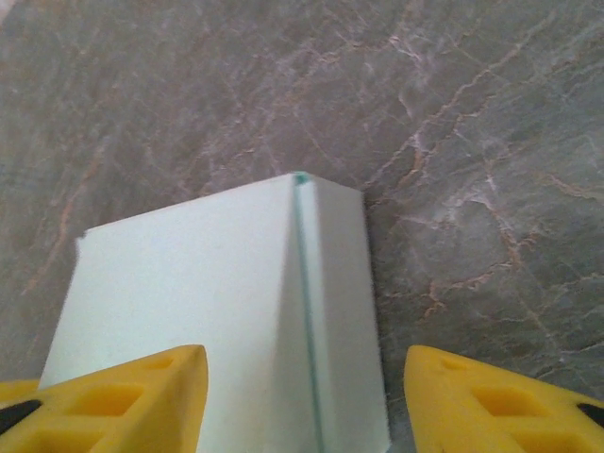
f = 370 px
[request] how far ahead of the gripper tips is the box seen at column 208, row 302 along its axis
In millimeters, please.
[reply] 35 mm.
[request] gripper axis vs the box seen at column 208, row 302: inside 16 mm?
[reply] No.
